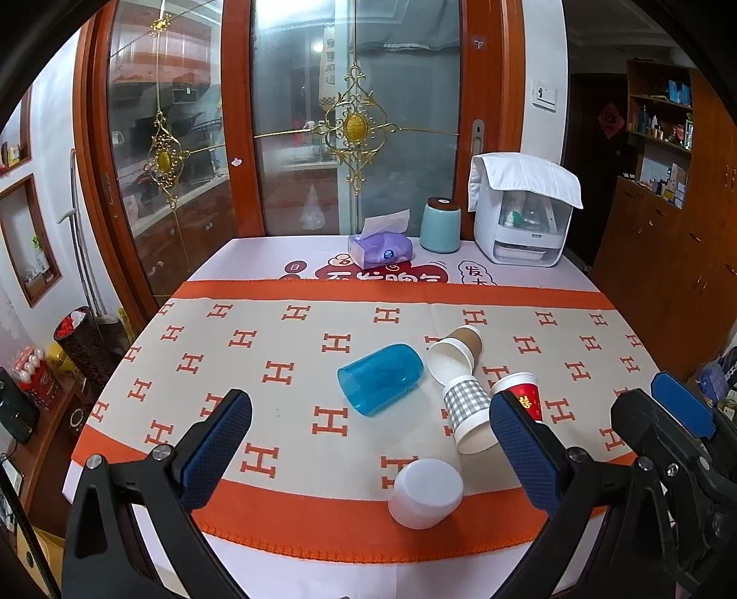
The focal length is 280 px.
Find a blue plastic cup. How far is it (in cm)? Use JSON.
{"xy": [377, 379], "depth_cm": 34.2}
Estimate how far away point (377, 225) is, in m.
0.62
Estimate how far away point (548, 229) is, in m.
0.62
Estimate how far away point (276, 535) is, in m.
0.22
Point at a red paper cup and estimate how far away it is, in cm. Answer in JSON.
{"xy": [523, 383], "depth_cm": 31.3}
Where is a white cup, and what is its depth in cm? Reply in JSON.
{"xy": [428, 487], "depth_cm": 20.2}
